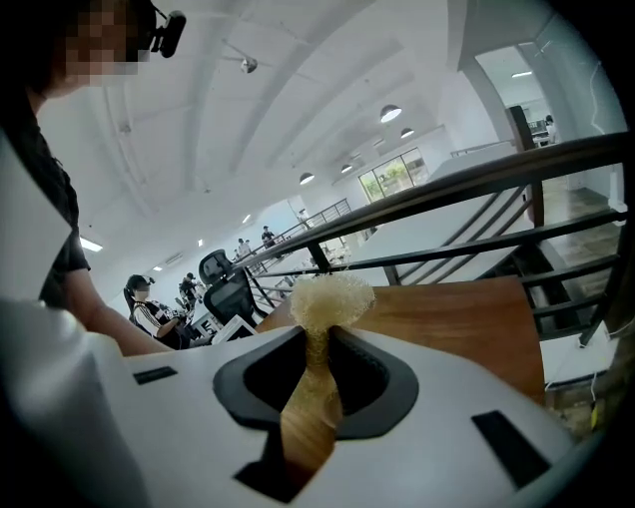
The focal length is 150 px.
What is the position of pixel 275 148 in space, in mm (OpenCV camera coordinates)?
(-1243, -3107, 3774)

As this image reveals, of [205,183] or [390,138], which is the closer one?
[205,183]

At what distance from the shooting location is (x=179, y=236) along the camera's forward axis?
3514 mm

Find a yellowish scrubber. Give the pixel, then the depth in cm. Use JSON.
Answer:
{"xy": [331, 297], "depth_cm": 9.8}

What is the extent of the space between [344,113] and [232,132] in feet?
10.269

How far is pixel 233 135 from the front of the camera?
102.01 inches

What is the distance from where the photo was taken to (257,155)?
369.3 centimetres

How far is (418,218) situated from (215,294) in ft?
7.275

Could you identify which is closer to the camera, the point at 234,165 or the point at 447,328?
the point at 447,328

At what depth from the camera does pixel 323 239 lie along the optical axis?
70.8 centimetres

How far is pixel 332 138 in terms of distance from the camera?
4.361 meters

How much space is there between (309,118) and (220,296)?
14.841 feet

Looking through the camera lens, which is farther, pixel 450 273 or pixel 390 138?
pixel 390 138

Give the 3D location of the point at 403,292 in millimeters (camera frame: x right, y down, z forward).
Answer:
(286, 130, 451)

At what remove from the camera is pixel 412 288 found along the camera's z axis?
0.443 meters

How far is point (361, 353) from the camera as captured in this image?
2.68 inches

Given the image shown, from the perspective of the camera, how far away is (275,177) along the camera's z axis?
4727mm

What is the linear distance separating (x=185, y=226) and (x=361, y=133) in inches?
262.16
